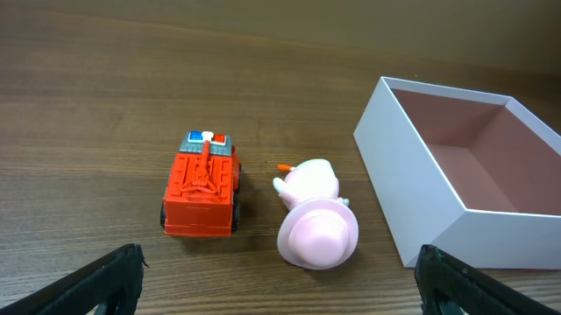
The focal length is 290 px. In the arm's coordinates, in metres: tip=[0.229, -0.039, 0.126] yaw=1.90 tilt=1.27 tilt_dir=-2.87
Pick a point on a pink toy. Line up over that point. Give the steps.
Pink toy: pixel (318, 233)
Where the gripper would land: below the image
Offset right in the image ≈ 0.046 m
Offset up in the image ≈ 0.071 m
Image right, in the arm's axes = (cos(yaw), sin(yaw)) = (cos(1.90), sin(1.90)) = (-0.323, 0.946)
Image up, in the arm's axes = (-sin(yaw), cos(yaw)) = (-0.946, -0.323)
Move = offset right × image right + offset up × image up = 0.046 × (-0.323, 0.946) + 0.071 × (-0.946, -0.323) = (-0.082, 0.021) m
Target = tip + move = (0.229, -0.039) + (-0.082, 0.021) = (0.147, -0.018) m
Distance to move = √((-0.082)² + 0.021²) = 0.085 m
Lined up already (within 0.02 m)? 0.085 ≥ 0.02, so no
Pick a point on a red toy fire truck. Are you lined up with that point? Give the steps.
Red toy fire truck: pixel (199, 214)
Where the gripper would land: below the image
Offset right in the image ≈ -0.043 m
Offset up in the image ≈ 0.073 m
Image right, in the arm's axes = (cos(yaw), sin(yaw)) = (cos(1.90), sin(1.90)) = (-0.323, 0.946)
Image up, in the arm's axes = (-sin(yaw), cos(yaw)) = (-0.946, -0.323)
Move = offset right × image right + offset up × image up = -0.043 × (-0.323, 0.946) + 0.073 × (-0.946, -0.323) = (-0.055, -0.064) m
Target = tip + move = (0.229, -0.039) + (-0.055, -0.064) = (0.174, -0.103) m
Distance to move = √((-0.055)² + (-0.064)²) = 0.084 m
Lined up (within 0.02 m)? 0.084 ≥ 0.02, so no
